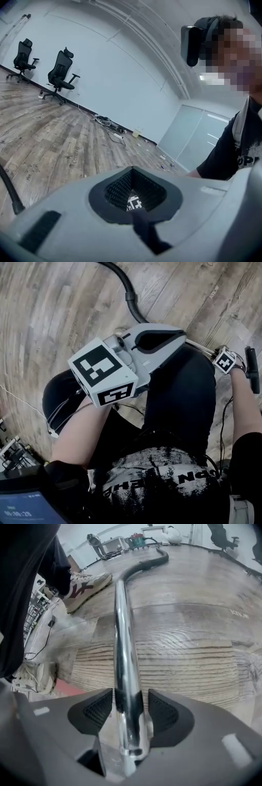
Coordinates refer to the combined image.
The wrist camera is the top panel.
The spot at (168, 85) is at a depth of 278cm.
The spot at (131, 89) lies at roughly 227cm from the camera.
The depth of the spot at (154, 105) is 287cm.
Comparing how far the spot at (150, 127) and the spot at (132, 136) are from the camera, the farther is the spot at (150, 127).
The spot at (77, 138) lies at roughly 77cm from the camera.
